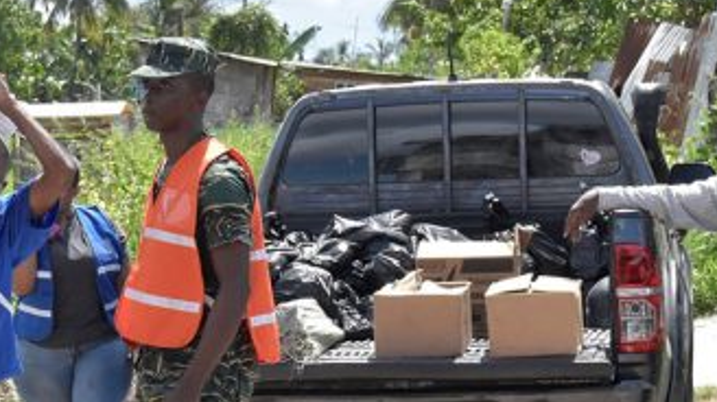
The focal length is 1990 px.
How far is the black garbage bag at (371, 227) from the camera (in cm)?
809.4
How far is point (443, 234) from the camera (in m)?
8.055
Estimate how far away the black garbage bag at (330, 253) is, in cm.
791.0
